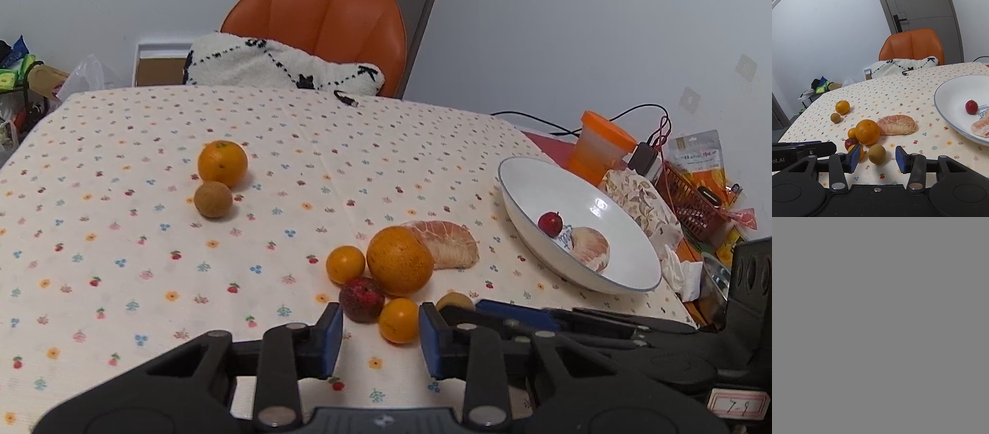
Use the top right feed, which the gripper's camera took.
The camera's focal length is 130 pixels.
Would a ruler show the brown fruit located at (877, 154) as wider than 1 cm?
Yes
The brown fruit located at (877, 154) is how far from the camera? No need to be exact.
17 cm.
